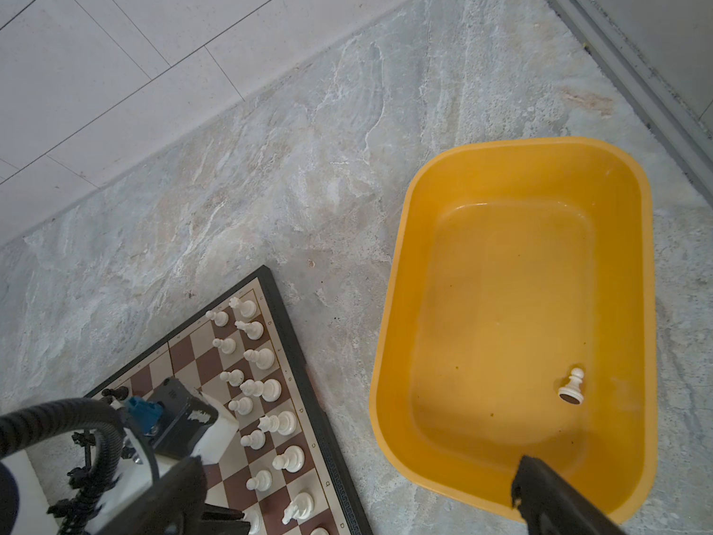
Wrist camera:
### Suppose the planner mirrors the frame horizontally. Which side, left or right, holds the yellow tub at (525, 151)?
left

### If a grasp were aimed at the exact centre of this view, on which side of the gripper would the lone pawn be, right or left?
right

